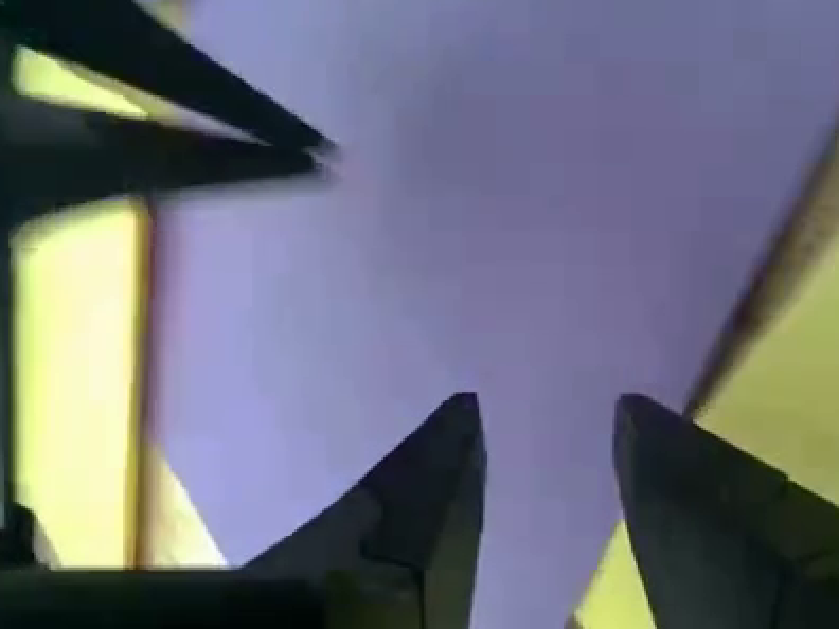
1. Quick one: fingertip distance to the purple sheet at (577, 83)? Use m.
roughly 0.067 m
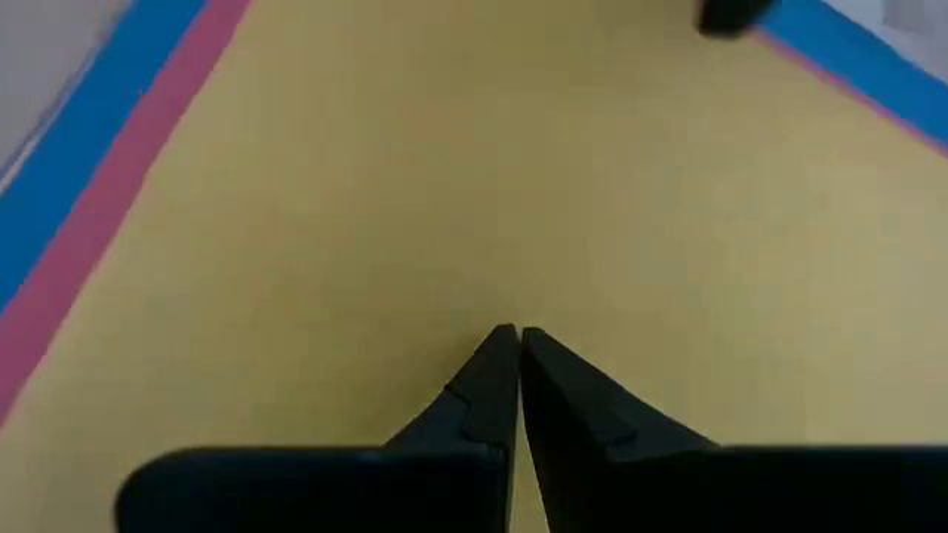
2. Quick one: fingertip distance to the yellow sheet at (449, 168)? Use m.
roughly 0.049 m
